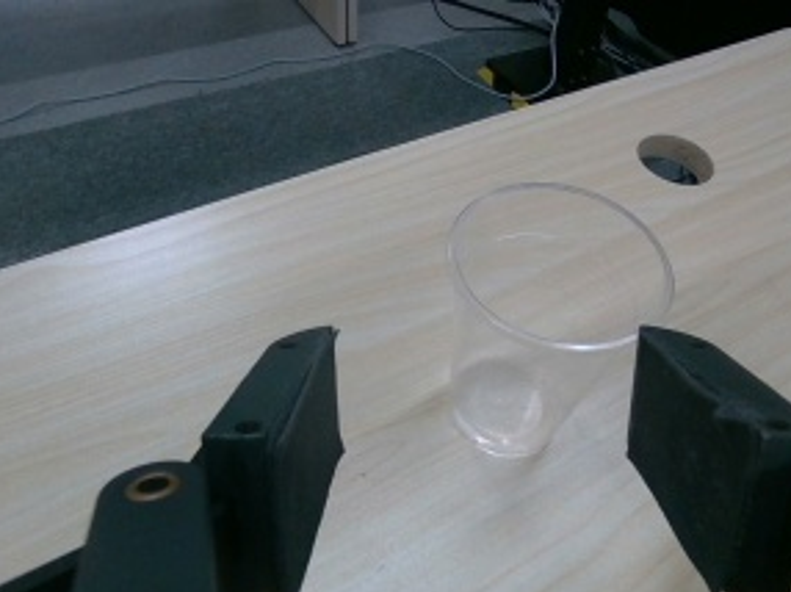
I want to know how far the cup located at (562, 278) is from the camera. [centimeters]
23.4 cm
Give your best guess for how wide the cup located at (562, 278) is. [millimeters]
61 mm
